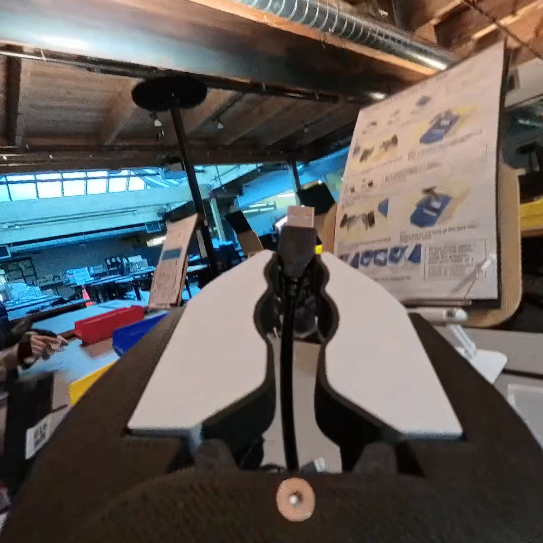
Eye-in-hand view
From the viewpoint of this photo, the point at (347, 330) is 8.8 cm away.
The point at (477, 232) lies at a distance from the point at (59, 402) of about 105.8 cm.
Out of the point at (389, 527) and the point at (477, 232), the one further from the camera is the point at (477, 232).
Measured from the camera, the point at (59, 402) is 92.1 cm away.
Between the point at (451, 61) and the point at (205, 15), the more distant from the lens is the point at (451, 61).
